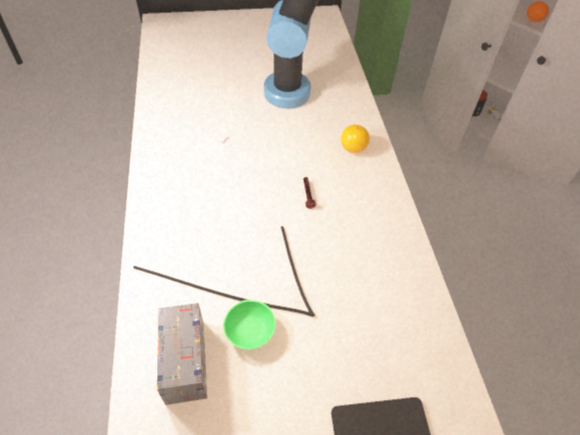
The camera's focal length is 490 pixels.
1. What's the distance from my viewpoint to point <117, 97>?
214.9 centimetres.
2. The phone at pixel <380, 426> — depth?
76.4 centimetres.
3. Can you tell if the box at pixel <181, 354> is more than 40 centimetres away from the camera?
Yes.
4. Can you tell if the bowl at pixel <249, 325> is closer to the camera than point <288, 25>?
Yes.
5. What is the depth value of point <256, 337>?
84.8 centimetres.
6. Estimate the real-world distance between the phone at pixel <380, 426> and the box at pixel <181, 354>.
32.3 centimetres.
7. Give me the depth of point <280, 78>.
116.8 centimetres.
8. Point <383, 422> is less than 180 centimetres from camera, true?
Yes.
